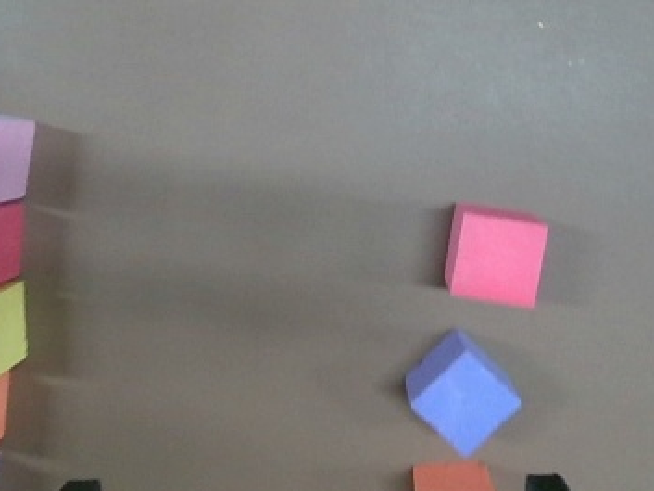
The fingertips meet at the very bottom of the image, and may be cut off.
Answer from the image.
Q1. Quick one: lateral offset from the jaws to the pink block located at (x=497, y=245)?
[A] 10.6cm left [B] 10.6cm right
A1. B

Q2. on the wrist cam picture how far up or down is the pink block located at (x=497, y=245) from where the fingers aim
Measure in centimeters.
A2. 0.7cm up

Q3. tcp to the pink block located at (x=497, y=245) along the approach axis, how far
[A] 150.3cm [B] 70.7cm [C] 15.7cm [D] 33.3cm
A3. D

